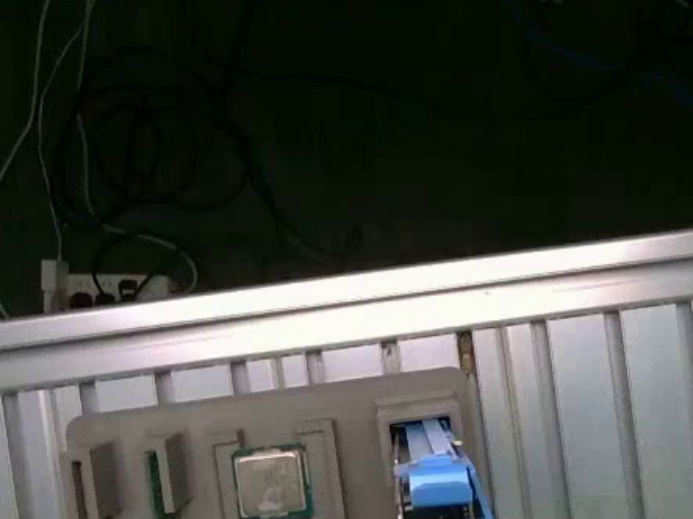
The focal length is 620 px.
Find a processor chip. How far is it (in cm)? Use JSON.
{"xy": [271, 476], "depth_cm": 30.6}
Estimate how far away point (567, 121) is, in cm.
118.1
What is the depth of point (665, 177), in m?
1.19
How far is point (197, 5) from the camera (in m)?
1.15
